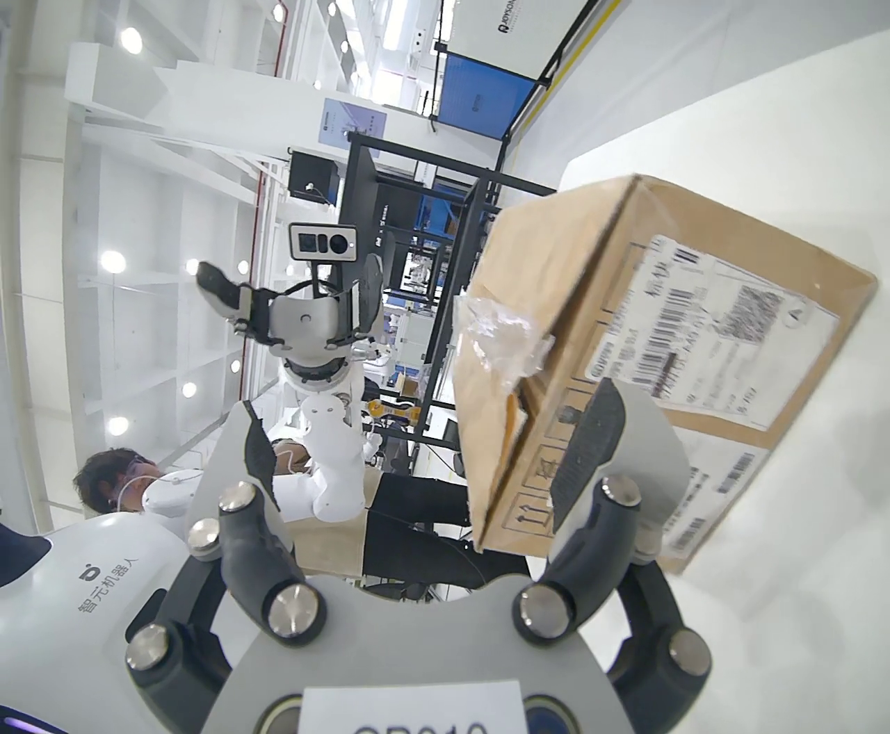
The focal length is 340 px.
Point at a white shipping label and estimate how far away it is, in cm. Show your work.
Position in the image: (706, 335)
Edges: (683, 410), (746, 271)
Size in the image = sqrt((746 - 683)^2 + (410 - 271)^2) = 153 px
True size: about 8.0 cm
Depth = focal length * true size / size in the image = 340 * 8.0 / 153 = 17.8 cm
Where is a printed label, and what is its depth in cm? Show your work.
Position in the image: (464, 707)
Edges: (300, 715), (523, 706)
Size in the image = sqrt((523 - 300)^2 + (715 - 706)^2) = 223 px
True size: about 3.1 cm
Depth = focal length * true size / size in the image = 340 * 3.1 / 223 = 4.7 cm
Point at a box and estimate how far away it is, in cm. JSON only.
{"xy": [653, 286], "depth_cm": 16.3}
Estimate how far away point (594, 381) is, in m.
0.183
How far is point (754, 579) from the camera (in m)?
0.196
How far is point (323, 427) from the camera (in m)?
0.430
